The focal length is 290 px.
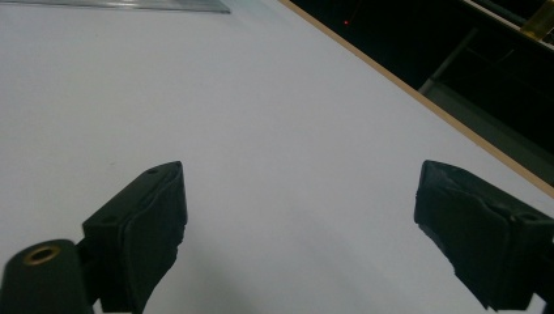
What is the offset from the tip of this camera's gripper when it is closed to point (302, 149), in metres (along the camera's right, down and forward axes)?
(0.011, -0.012, 0.108)

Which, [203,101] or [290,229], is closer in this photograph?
[290,229]

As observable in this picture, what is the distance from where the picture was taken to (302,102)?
27.0cm

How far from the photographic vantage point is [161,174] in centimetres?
8.1

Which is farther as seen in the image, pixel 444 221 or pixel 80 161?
pixel 80 161

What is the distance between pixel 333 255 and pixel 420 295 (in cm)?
5.7

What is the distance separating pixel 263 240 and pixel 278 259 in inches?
0.52

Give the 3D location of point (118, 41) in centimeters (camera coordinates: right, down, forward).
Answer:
(-12.9, -9.4, 23.1)

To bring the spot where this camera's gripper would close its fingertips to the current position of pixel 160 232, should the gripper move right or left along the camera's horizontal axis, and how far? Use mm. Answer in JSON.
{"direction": "left", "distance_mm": 39}

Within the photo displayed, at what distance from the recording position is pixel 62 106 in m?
0.167

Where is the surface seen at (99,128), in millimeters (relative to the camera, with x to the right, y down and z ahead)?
(-104, -16, 166)

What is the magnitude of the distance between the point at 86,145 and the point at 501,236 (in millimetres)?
182

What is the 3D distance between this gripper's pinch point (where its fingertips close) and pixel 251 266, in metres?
0.061

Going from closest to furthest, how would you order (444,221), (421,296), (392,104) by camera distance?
(444,221)
(421,296)
(392,104)

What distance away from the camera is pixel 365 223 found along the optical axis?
7.54 inches

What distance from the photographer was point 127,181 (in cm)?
15.0

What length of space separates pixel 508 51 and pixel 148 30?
161.3 cm

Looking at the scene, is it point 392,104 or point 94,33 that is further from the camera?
point 392,104

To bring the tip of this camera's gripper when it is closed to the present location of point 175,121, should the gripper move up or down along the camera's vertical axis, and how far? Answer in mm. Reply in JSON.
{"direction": "up", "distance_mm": 31}

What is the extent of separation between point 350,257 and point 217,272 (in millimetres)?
79

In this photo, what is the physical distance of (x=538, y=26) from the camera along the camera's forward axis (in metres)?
0.927

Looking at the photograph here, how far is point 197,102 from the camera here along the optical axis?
0.703 feet

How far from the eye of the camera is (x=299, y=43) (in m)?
0.368

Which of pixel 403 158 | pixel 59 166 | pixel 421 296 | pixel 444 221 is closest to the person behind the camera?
pixel 444 221

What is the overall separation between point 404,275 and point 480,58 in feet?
5.211

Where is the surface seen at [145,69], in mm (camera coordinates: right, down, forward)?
(-101, -67, 218)

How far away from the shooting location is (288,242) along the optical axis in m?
0.159
